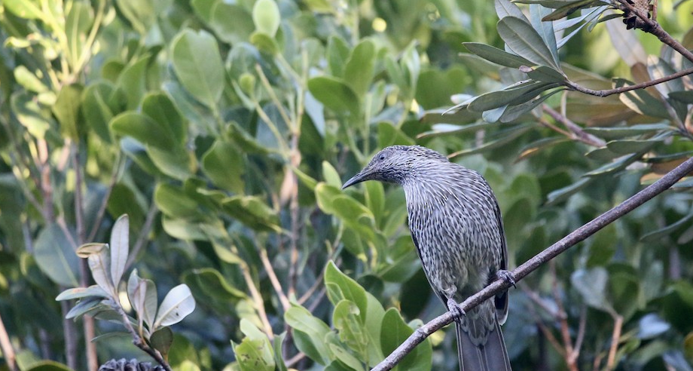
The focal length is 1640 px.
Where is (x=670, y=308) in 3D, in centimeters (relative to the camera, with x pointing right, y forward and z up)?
(138, 701, -52)

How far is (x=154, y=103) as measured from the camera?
6761mm

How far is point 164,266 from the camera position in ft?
25.3

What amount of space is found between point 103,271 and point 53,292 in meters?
2.85

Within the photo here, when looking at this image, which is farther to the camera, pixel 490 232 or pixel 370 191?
pixel 490 232

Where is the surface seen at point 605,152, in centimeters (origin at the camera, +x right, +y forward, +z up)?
(90, 570, 11)

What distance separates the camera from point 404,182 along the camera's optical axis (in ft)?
25.0

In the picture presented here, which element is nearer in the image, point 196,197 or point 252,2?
point 196,197

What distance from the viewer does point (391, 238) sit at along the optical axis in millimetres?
7168

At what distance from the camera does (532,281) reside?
7.42 metres

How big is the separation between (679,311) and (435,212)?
4.07 feet

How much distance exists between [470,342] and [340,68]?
1292 millimetres

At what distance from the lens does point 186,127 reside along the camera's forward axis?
697 cm

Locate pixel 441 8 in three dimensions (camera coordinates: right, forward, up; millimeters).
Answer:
(476, 8236, 889)

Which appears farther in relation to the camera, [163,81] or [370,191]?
[163,81]

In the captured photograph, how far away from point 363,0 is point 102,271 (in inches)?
167

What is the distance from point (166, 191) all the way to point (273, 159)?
0.73 meters

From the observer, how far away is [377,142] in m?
7.49

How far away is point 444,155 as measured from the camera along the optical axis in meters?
7.87

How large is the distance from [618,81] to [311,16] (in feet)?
10.4

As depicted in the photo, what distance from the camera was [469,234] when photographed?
7524 millimetres
